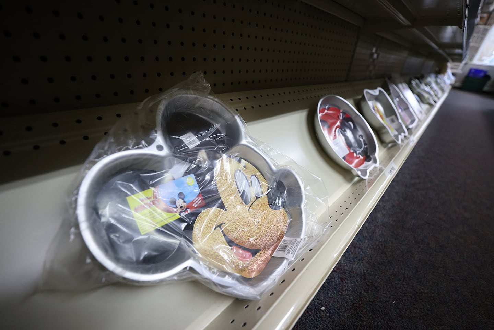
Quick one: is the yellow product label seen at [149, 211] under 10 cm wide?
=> Yes.
